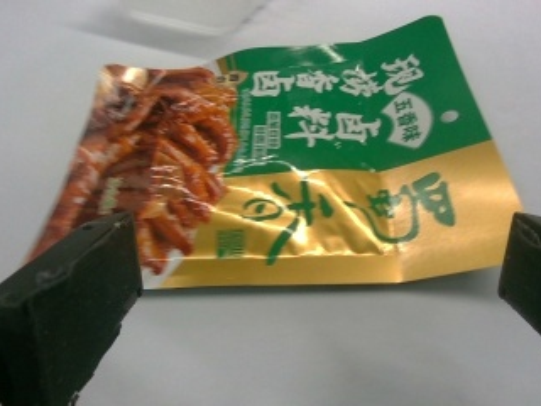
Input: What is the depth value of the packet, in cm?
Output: 19.1
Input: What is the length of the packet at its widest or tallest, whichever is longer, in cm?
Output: 22.4
